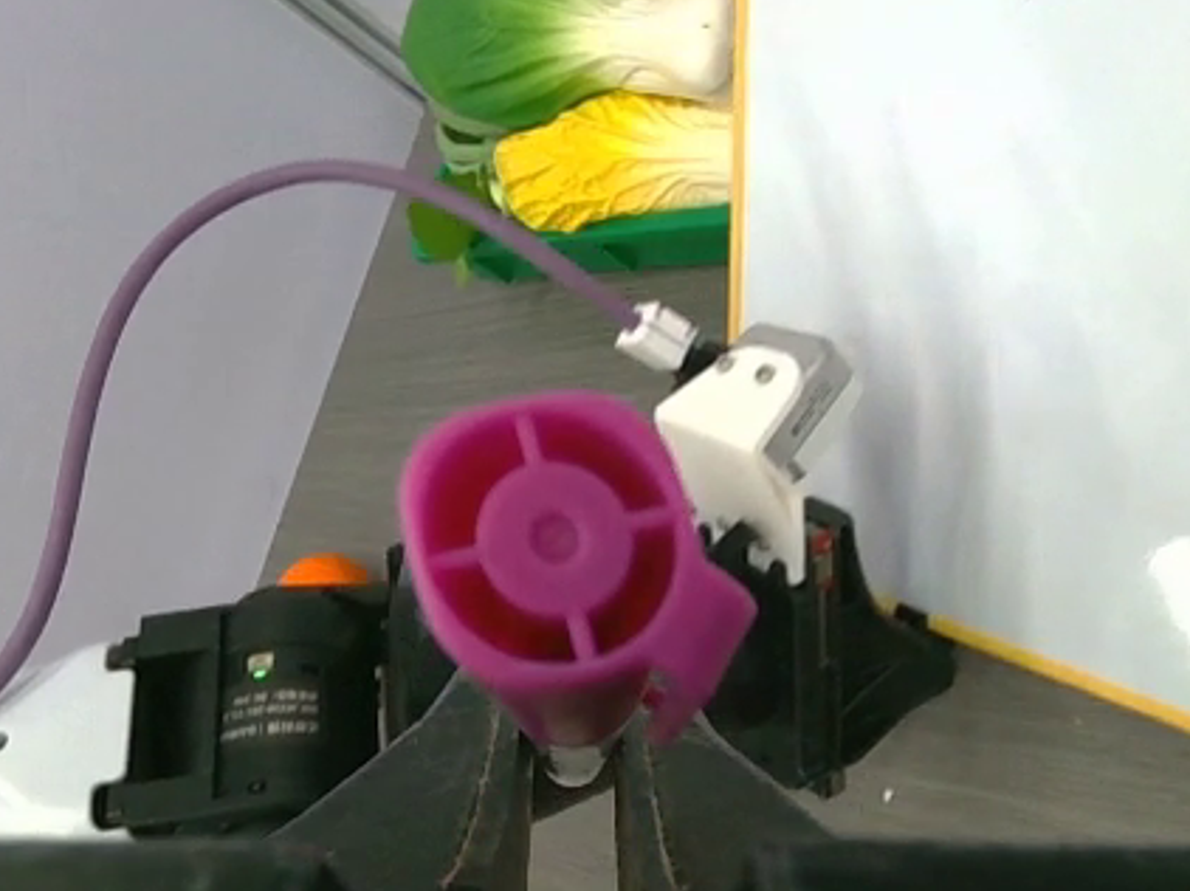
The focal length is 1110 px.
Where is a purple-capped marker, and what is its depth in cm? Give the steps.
Pixel: (571, 587)
Endpoints: (444, 645), (688, 505)
Apparent span = √((688 - 444)² + (645 - 505)²) = 281 px
Physical span ≈ 1.8 cm
Distance from the camera = focal length × physical span / apparent span = 1110 × 1.8 / 281 = 7.1 cm
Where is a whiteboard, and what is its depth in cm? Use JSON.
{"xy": [1120, 128], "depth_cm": 35.4}
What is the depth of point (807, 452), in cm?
33.2
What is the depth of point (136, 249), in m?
0.865
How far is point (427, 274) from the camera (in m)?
0.861
